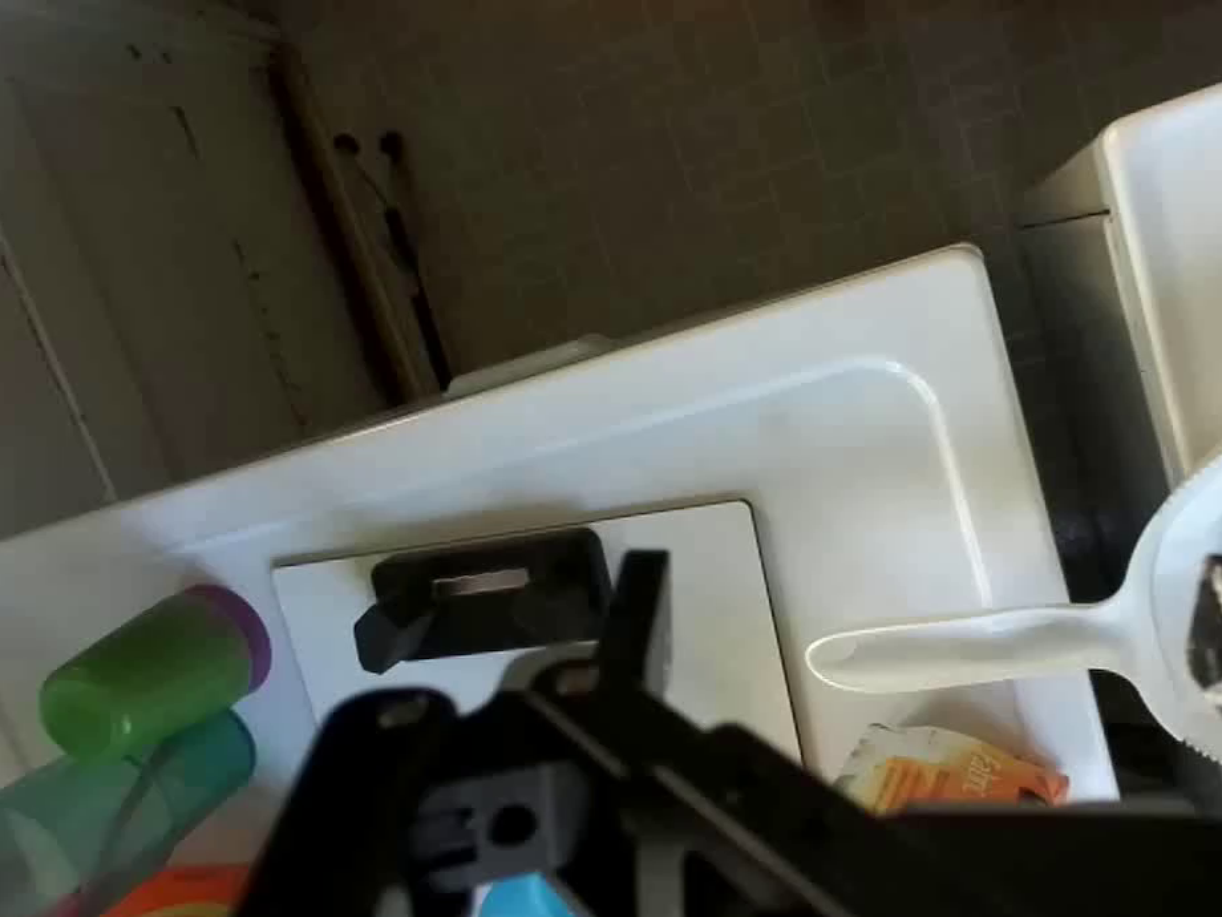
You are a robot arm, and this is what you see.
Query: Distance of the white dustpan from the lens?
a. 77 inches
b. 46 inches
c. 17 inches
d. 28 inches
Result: c.
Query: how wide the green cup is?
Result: 3 inches.
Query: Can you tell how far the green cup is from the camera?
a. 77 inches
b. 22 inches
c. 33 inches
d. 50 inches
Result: b.
